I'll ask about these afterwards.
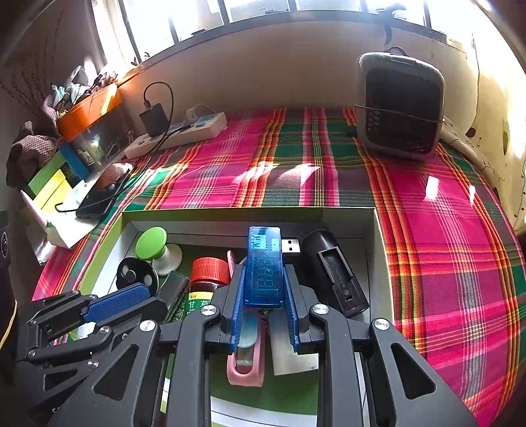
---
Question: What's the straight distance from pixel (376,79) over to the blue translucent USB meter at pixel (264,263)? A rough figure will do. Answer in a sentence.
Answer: A string stretched from pixel (376,79) to the blue translucent USB meter at pixel (264,263) would measure 23 cm.

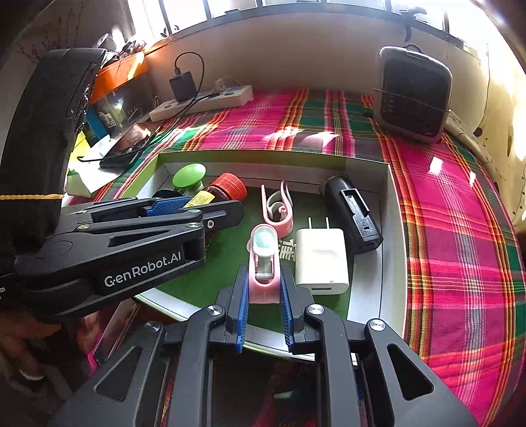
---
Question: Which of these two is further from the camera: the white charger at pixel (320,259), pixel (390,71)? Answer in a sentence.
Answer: Of the white charger at pixel (320,259) and pixel (390,71), the one sitting further away is pixel (390,71).

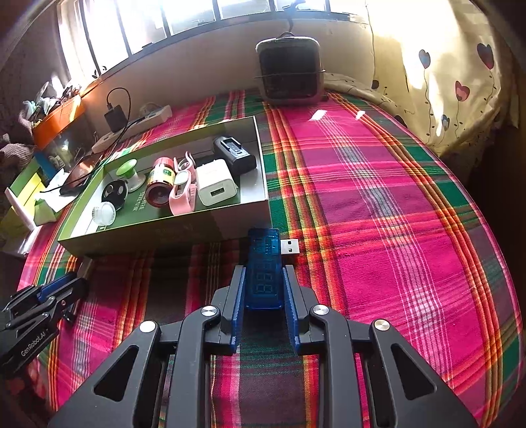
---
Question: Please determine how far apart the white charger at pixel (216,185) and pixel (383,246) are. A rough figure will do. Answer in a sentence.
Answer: The actual distance between the white charger at pixel (216,185) and pixel (383,246) is close to 14 cm.

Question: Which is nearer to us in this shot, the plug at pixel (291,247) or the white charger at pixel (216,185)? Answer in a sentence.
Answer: In the comparison between the plug at pixel (291,247) and the white charger at pixel (216,185), the closer to the camera is the plug.

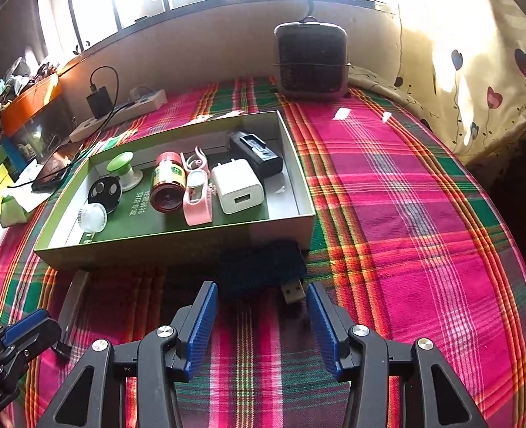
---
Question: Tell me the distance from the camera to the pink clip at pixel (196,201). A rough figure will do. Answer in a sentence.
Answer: In camera coordinates, the pink clip at pixel (196,201) has a depth of 16 cm.

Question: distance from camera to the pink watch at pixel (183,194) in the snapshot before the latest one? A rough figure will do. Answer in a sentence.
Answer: The pink watch at pixel (183,194) in the snapshot before the latest one is at a depth of 16 cm.

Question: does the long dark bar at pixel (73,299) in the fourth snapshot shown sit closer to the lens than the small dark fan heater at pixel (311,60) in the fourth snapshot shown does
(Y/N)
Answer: Y.

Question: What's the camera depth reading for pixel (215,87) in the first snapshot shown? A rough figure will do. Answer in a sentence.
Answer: Along the camera's viewing axis, pixel (215,87) in the first snapshot shown is 38 cm out.

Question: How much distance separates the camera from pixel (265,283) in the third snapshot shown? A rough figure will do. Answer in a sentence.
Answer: In camera coordinates, pixel (265,283) in the third snapshot shown has a depth of 12 cm.

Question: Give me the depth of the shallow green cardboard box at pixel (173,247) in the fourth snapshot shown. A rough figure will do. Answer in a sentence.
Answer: From the lens, the shallow green cardboard box at pixel (173,247) in the fourth snapshot shown is about 13 cm away.

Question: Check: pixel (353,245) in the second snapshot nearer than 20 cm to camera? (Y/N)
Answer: Y.

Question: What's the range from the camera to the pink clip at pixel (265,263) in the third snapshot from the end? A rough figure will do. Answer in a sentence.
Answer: The z-distance from the camera to the pink clip at pixel (265,263) in the third snapshot from the end is 12 cm.

